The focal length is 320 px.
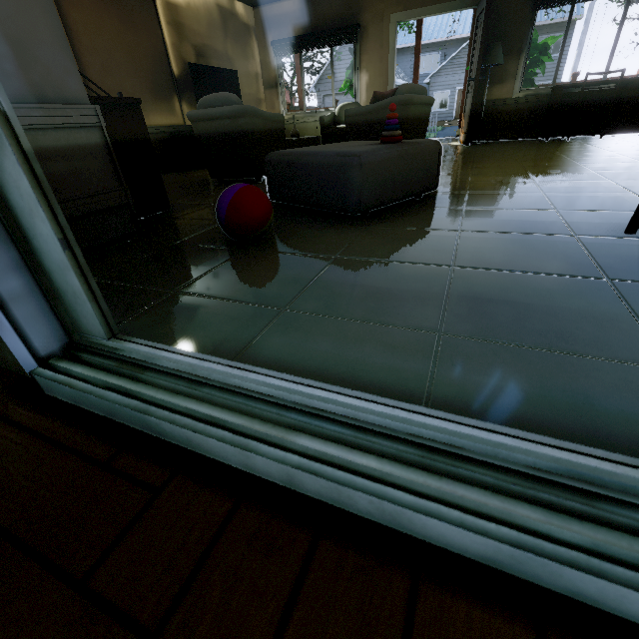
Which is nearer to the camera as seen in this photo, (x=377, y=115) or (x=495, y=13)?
(x=377, y=115)

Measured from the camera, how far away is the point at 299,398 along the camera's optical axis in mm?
608

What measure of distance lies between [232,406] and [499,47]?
7603 millimetres

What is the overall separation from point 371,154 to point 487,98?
6.23 meters

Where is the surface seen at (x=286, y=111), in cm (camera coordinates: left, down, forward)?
(82, -508, 780)

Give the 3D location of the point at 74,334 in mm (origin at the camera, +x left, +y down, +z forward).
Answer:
(647, 41, 843)

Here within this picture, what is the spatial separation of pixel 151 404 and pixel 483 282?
1.11 meters

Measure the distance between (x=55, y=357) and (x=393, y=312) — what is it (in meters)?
0.94

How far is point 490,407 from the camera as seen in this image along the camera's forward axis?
66 cm

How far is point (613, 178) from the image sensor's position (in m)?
2.52

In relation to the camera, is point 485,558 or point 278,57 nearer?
point 485,558

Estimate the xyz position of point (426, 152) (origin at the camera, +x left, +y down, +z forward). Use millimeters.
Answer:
(-722, -1126, 2150)

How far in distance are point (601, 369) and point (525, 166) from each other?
11.4ft

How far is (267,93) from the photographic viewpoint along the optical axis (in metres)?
7.73

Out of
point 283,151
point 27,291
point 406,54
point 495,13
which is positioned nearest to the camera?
point 27,291

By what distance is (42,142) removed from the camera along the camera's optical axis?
152 centimetres

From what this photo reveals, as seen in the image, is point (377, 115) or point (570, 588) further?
point (377, 115)

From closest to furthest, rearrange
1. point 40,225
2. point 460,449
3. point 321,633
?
point 321,633, point 460,449, point 40,225

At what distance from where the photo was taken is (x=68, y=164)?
1.64 m

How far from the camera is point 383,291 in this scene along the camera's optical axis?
115 centimetres

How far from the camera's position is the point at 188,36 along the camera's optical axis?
5602mm

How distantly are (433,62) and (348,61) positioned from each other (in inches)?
377

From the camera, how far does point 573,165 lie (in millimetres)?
3188
